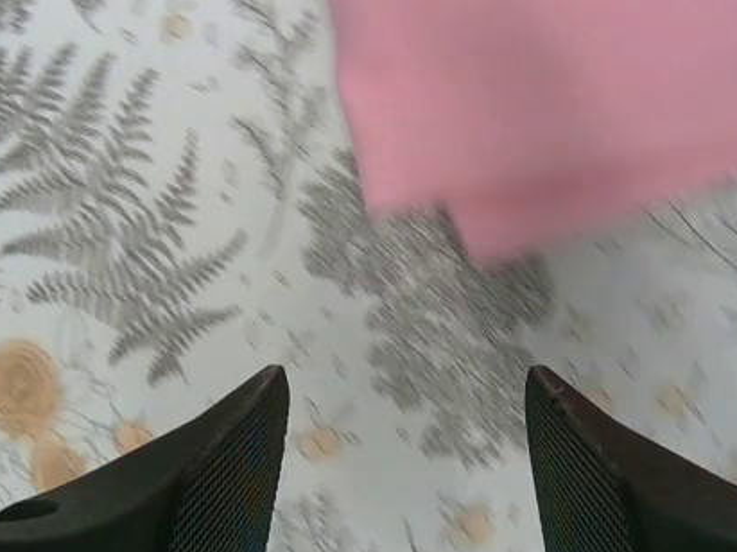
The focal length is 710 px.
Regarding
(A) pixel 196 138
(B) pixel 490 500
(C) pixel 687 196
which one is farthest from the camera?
(A) pixel 196 138

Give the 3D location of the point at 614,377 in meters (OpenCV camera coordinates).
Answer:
(0.081, 0.033, 0.227)

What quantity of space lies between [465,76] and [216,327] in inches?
5.07

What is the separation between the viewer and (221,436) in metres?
0.103

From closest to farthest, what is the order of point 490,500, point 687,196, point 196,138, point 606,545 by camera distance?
point 606,545 < point 687,196 < point 490,500 < point 196,138

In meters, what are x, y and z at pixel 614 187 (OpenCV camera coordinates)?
(0.078, -0.028, 0.219)

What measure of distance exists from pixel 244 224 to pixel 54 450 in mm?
126

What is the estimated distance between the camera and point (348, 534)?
256 mm

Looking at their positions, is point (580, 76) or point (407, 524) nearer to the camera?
point (580, 76)

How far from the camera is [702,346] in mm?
219

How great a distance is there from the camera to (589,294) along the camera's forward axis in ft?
0.749

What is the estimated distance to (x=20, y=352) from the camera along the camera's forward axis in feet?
0.967

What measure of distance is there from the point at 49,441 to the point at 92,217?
0.308 ft

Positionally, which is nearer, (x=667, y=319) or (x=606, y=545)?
(x=606, y=545)

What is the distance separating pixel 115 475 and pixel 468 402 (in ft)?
0.546

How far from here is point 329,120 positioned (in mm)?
252

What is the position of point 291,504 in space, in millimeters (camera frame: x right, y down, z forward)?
(-29, 85, 262)

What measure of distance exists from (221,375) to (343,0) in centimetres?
14.1

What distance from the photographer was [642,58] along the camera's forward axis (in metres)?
0.215

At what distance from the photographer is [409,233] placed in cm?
24.5

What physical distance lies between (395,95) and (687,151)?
9.3 cm

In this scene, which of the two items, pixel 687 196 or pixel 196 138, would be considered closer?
pixel 687 196

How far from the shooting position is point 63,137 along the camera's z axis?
284 millimetres
